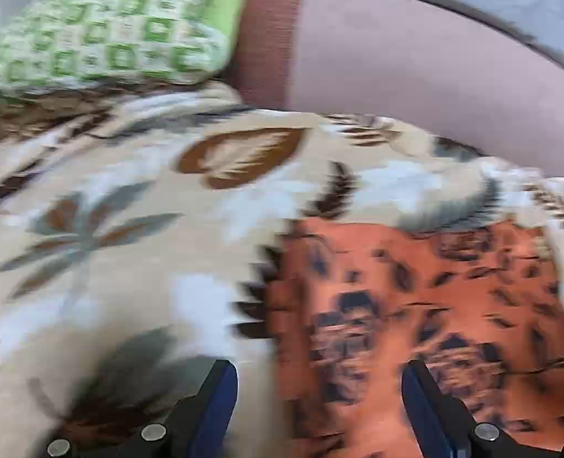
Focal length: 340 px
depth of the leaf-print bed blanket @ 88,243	0.308 m
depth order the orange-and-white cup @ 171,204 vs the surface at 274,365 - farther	Orange-and-white cup not found
